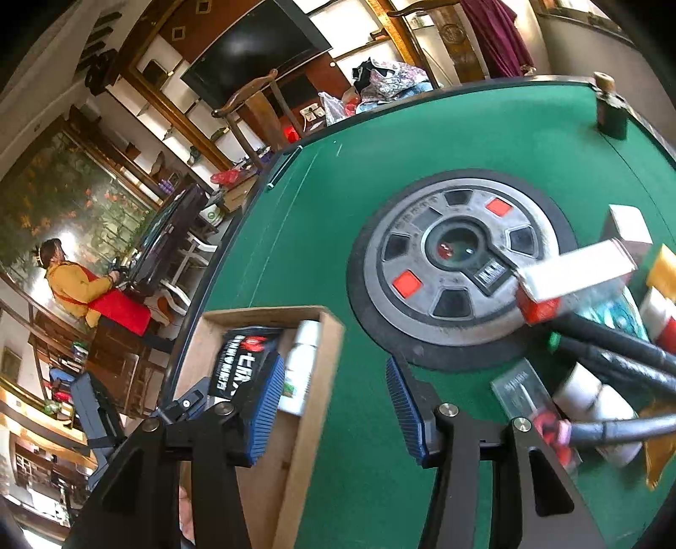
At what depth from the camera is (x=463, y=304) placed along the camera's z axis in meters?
0.193

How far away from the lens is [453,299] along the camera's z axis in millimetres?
199

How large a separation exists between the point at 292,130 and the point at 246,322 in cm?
206.7

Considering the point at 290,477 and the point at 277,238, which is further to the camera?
the point at 277,238

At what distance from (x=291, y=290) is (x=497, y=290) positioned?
229 mm

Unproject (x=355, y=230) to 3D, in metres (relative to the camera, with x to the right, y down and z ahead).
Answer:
(0.026, -0.074, 0.309)

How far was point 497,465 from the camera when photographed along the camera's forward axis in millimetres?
61

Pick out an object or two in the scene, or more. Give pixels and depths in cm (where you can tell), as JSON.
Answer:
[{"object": "clear packet", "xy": [520, 389]}, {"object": "shallow cardboard box", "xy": [321, 372], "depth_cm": 20.7}, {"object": "small dark bottle", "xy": [609, 106]}, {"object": "small white bottle", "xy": [301, 368], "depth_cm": 20.3}]

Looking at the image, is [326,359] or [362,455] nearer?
[362,455]

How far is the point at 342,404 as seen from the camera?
0.677 feet

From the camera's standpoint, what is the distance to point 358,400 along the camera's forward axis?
20.1cm

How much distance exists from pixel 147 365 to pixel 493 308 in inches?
79.60

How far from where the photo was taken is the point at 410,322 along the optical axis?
0.696 feet

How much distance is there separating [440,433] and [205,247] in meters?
2.160

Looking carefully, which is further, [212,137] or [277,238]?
[212,137]

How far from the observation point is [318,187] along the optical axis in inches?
16.57

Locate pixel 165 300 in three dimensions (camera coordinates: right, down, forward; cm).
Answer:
(-165.3, 8.7, 216.8)

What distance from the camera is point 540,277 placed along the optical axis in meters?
0.119
